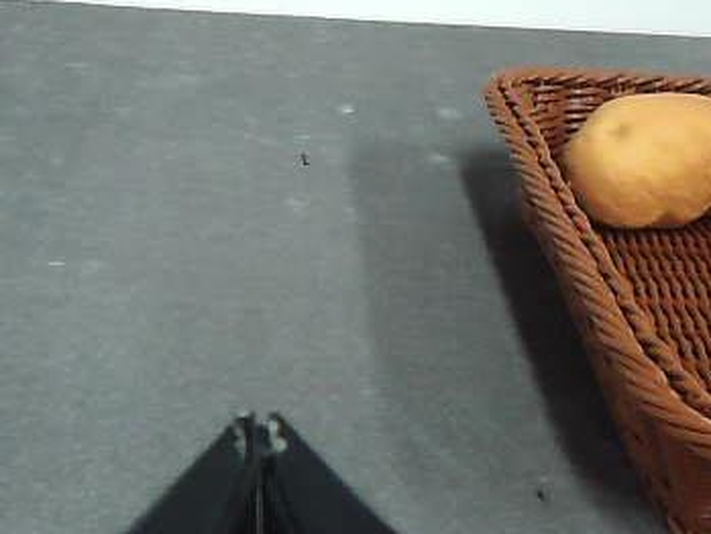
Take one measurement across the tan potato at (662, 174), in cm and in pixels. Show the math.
Actual span ≈ 6.1 cm
Endpoints: (662, 94), (662, 227)
Apparent span = 227 − 94 = 133 px
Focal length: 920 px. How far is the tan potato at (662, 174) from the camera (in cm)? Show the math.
Distance = focal length × actual span / apparent span = 920 × 6.1 / 133 = 42.2 cm
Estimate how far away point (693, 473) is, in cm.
24.8
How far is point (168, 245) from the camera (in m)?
0.408
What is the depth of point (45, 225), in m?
0.415
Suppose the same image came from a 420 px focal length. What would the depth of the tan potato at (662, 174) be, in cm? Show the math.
Distance = focal length × actual span / apparent span = 420 × 6.1 / 133 = 19.3 cm
